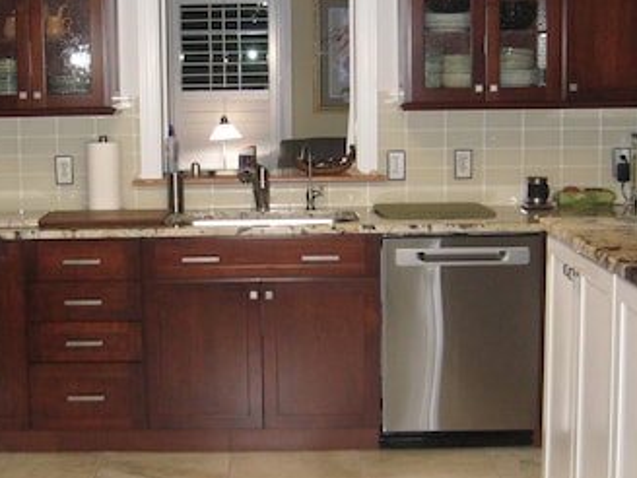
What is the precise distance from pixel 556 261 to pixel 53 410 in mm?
2095

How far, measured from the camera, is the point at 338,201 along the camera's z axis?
4.65m

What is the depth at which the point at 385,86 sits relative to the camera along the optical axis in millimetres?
4606

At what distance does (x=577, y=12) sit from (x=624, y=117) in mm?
630

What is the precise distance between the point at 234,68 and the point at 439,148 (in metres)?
2.79

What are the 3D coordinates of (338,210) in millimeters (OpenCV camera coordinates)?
(83, -120, 4495)

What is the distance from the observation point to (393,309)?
4110 millimetres

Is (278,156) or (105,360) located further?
(278,156)

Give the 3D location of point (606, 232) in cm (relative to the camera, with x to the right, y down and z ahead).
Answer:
(78, -2, 299)

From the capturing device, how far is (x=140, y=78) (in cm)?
451

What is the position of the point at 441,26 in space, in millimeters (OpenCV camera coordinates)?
(494, -860, 4309)

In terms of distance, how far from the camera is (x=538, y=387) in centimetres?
421

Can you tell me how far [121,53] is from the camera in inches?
177

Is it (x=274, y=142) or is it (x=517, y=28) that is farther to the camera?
(x=274, y=142)

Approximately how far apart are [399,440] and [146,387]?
1015 millimetres

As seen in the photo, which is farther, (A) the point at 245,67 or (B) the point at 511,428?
(A) the point at 245,67

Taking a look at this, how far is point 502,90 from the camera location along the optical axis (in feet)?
14.2

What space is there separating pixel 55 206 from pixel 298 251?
3.91 ft

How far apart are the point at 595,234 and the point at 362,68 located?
1868 millimetres

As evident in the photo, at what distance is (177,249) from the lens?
13.3ft

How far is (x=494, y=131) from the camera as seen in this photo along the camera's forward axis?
184 inches
